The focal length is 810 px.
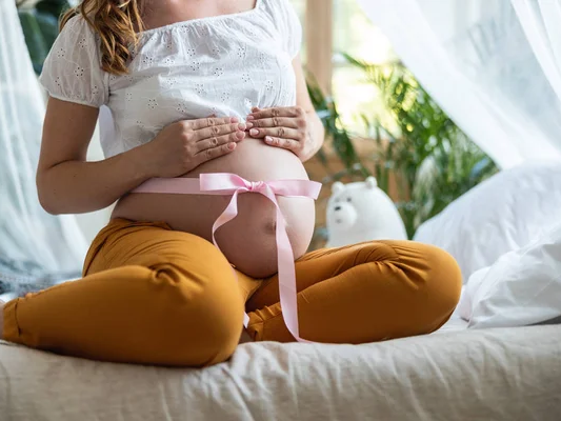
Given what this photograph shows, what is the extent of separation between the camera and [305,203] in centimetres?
131

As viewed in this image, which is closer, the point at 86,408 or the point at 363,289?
the point at 86,408

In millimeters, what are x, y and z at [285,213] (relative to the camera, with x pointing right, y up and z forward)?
(8, -4, 1264)

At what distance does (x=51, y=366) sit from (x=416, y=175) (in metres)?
1.79

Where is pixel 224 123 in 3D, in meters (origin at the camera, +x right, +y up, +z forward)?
(-0.09, 0.13, 1.24)

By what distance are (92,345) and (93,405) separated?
0.26ft

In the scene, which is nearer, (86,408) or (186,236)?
(86,408)

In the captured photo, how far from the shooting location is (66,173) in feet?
4.11

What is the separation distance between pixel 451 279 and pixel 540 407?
21 centimetres

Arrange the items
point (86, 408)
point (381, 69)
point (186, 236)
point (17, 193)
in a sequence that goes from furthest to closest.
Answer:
1. point (381, 69)
2. point (17, 193)
3. point (186, 236)
4. point (86, 408)

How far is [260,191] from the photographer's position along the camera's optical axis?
48.0 inches

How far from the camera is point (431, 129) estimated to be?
243 cm

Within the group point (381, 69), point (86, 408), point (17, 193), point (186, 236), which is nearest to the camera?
point (86, 408)

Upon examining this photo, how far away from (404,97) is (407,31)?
83cm

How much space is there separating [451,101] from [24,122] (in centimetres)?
97

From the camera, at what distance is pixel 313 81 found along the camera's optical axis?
2.64 meters

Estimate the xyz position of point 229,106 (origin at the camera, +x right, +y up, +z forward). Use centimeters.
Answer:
(-8, 16, 129)

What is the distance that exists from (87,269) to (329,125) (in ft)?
4.58

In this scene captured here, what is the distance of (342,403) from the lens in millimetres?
1002

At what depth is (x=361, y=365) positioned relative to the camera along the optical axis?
1.03m

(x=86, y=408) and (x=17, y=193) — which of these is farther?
(x=17, y=193)

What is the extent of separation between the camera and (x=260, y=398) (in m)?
0.99

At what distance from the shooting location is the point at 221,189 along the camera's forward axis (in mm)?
1195
